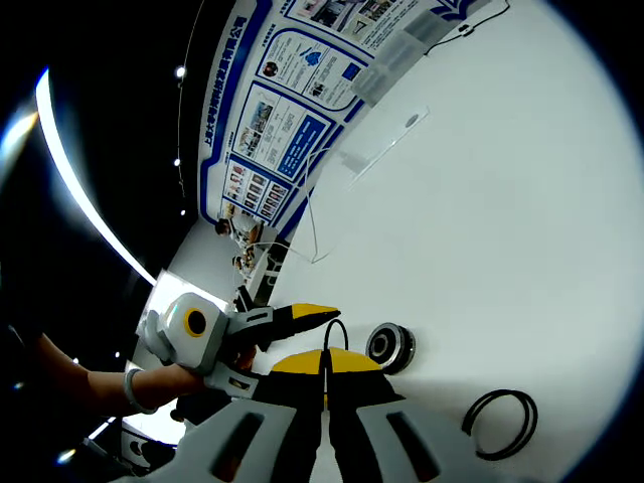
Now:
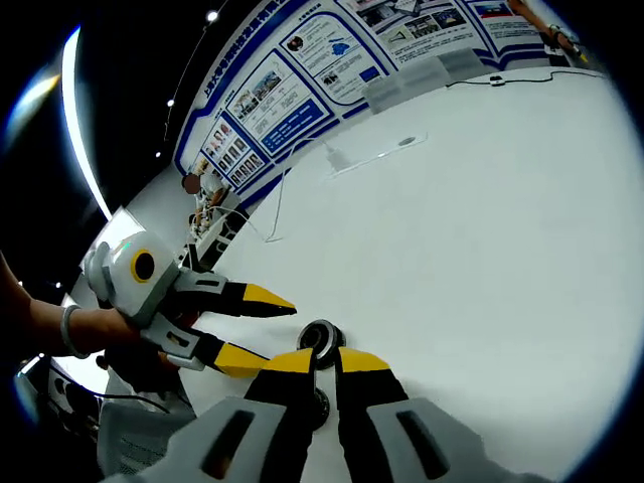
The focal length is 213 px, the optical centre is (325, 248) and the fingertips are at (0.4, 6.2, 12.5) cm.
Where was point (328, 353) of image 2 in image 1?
[397, 358]
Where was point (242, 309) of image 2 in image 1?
[294, 328]
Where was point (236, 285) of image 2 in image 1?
[283, 309]
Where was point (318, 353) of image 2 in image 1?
[386, 360]
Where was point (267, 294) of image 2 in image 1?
[312, 307]
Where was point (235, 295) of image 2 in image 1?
[285, 317]
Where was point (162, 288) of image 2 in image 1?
[217, 338]
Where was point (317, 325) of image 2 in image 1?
[382, 330]
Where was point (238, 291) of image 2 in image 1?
[287, 313]
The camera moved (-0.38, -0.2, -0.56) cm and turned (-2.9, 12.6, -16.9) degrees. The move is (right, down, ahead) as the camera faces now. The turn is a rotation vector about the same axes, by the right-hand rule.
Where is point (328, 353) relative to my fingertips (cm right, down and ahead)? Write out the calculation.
Match in image 1: (397, 358)
Lens distortion: too large to triangulate
Estimated depth ≈ 15.3 cm
Right of the camera ≈ 0.2 cm
Down from the camera ≈ 8.2 cm
From the fingertips = (right, down, depth) − fingertips = (0.2, 8.2, 15.3) − (0.4, 6.2, 12.5) = (-0.2, 2.0, 2.8) cm
Between the fingers? no
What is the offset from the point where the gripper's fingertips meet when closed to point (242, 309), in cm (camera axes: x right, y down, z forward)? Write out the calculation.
Match in image 1: (294, 328)
Lens distortion: too large to triangulate
Estimated depth ≈ 17.4 cm
Right of the camera ≈ -7.5 cm
Down from the camera ≈ 5.4 cm
From the fingertips = (right, down, depth) − fingertips = (-7.5, 5.4, 17.4) − (0.4, 6.2, 12.5) = (-7.9, -0.8, 4.9) cm
Between the fingers? no
